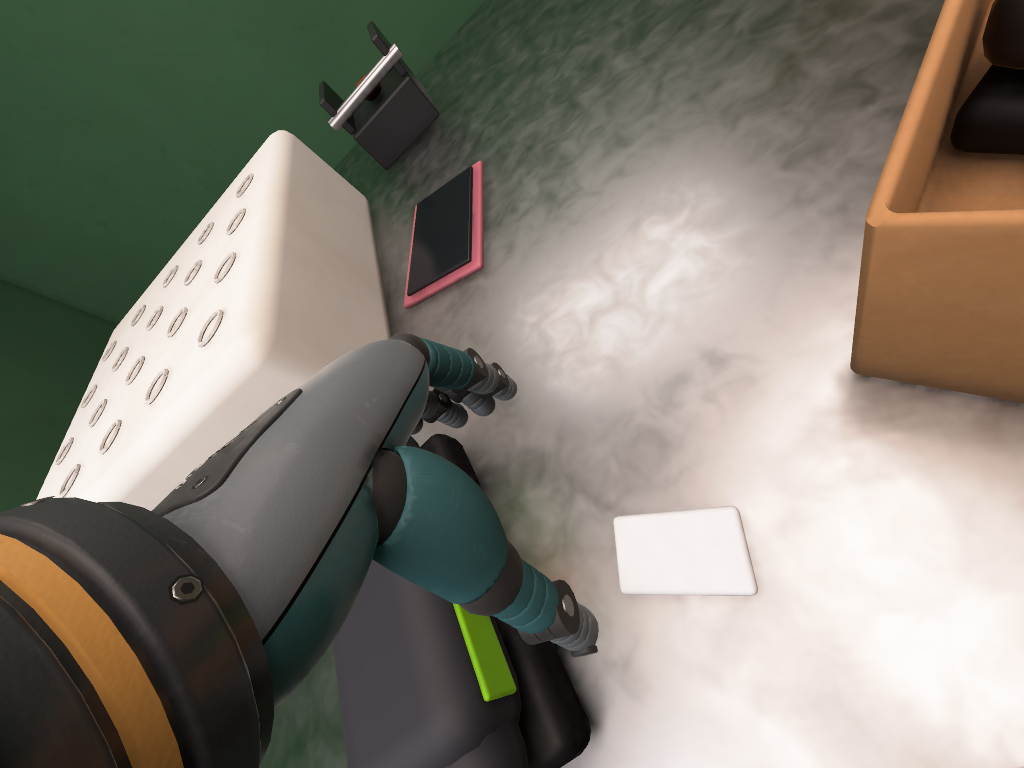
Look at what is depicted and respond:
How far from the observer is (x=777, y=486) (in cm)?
39.8

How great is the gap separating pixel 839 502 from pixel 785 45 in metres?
0.654

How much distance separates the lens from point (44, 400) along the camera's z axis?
1.907 metres

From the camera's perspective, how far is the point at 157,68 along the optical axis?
5.442 feet

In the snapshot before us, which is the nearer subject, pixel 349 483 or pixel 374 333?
pixel 349 483

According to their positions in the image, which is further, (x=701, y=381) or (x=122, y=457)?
(x=122, y=457)

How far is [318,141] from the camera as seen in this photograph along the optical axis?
6.574 ft

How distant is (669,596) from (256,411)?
625 millimetres

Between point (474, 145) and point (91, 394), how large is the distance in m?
1.164

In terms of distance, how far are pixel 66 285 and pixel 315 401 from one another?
3.128m

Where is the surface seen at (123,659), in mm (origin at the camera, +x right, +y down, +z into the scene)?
(-44, 31, 46)

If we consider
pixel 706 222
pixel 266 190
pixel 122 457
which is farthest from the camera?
pixel 266 190

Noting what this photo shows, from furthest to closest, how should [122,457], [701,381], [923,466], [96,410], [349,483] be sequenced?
[96,410] → [122,457] → [701,381] → [923,466] → [349,483]

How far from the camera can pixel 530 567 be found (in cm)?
13.0

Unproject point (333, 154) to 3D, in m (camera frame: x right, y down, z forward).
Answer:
(-0.901, -1.158, 2.063)

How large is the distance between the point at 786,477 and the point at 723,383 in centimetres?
11.7

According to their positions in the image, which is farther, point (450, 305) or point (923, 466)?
point (450, 305)

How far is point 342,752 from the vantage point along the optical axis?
56.3 cm

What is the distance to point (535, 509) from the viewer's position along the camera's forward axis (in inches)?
21.20

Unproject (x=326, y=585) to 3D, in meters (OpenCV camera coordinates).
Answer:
(-0.033, 0.036, 0.072)

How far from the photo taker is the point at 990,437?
330mm

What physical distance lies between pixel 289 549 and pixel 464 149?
117.8 cm

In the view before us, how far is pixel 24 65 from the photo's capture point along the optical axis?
155.1 centimetres
